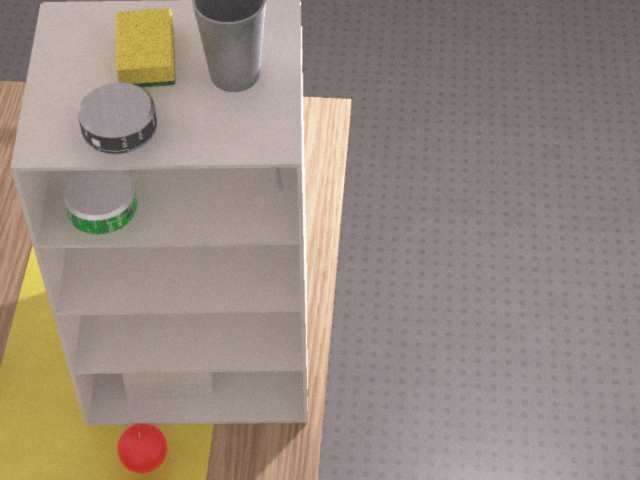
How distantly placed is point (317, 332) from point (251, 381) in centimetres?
13.3

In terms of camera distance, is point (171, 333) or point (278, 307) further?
point (171, 333)

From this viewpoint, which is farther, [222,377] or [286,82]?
[222,377]

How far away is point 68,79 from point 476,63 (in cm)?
200.4

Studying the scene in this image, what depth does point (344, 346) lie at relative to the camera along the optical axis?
278.5 centimetres

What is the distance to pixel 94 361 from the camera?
173.0 centimetres

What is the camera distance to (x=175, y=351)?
1.740m

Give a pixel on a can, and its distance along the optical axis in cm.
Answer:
(100, 201), 150.3 cm

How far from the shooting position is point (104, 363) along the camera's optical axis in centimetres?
172.8

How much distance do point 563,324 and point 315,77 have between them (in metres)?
0.958

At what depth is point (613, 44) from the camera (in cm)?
338.5

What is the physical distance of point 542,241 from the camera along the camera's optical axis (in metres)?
2.967

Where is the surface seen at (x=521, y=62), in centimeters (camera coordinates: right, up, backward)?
(52.9, 46.6, -334.3)

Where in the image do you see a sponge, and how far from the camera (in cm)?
[145,48], 147.1 cm

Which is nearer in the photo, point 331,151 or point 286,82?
point 286,82

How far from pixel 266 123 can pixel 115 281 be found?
0.342m

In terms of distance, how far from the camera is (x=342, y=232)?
298.6 centimetres

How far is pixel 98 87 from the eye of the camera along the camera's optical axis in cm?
142.8

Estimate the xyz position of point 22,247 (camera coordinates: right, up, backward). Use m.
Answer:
(-0.476, -0.012, -2.038)
